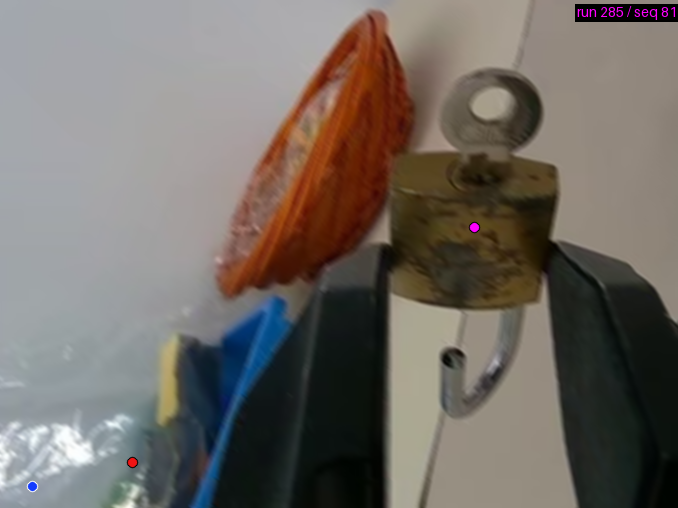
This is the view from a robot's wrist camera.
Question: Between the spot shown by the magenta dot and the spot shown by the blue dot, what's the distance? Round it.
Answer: ~0.47 m

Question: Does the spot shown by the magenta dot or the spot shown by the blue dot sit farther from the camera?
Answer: the spot shown by the blue dot

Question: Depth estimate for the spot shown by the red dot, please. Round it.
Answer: ~0.47 m

